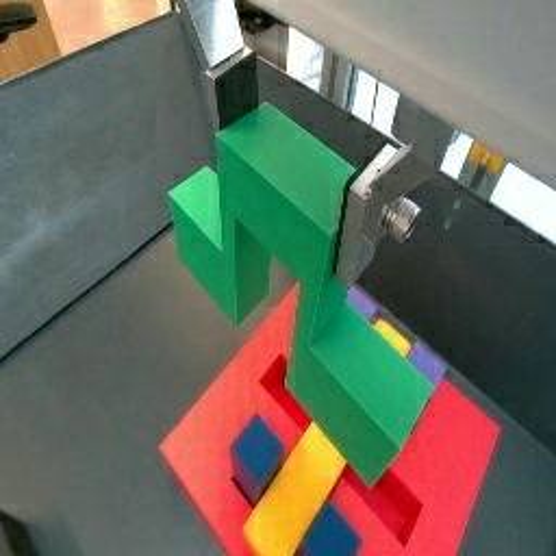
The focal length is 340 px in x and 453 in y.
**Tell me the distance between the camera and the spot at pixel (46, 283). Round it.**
roughly 42 centimeters

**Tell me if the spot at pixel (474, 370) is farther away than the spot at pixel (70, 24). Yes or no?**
no

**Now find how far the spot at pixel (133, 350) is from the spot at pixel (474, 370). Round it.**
roughly 41 centimeters

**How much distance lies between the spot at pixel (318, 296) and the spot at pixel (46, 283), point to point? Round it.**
roughly 42 centimeters

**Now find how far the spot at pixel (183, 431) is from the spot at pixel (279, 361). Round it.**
roughly 11 centimeters

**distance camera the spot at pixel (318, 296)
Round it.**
roughly 14 centimeters

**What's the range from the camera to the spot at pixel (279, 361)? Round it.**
roughly 36 centimeters

